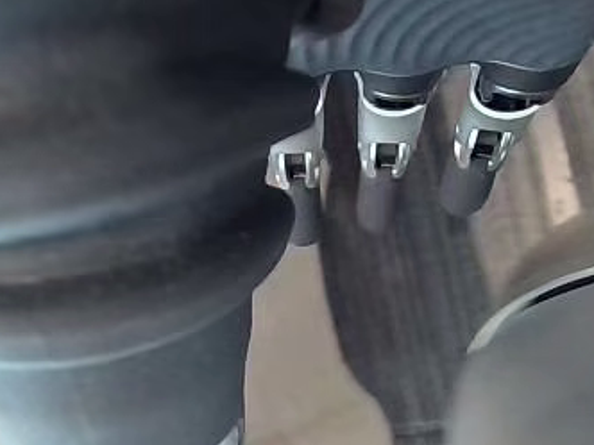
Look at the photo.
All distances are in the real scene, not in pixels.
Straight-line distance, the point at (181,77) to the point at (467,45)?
roughly 5.5 cm

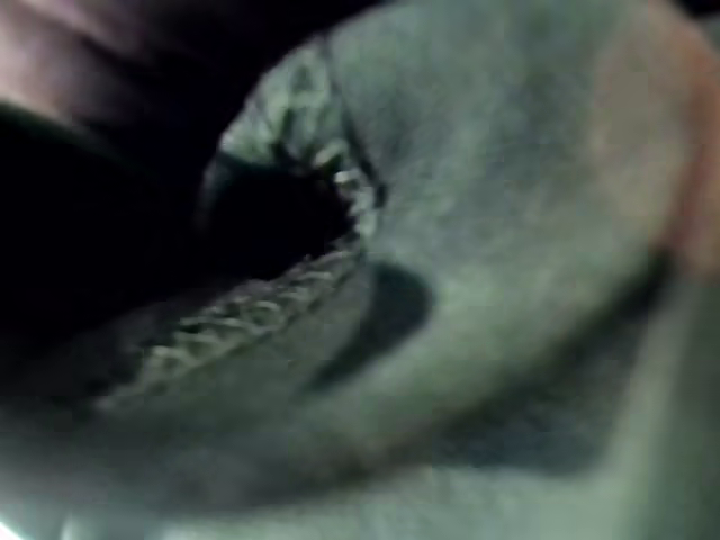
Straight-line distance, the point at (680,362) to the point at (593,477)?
roughly 1.4 cm

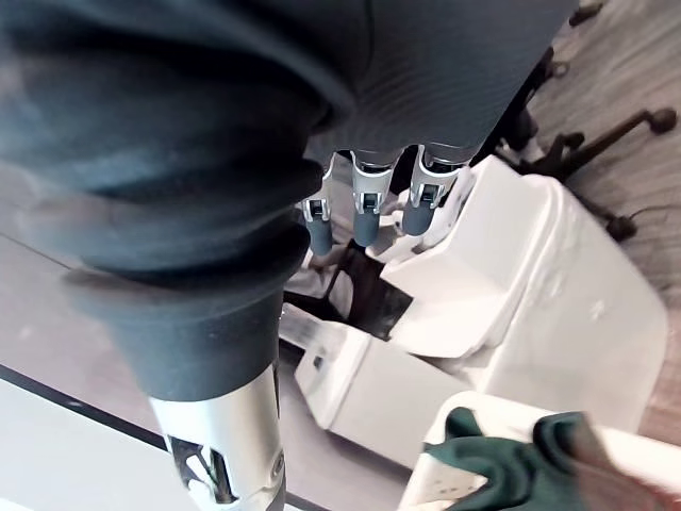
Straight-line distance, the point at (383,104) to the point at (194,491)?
roughly 11.5 cm

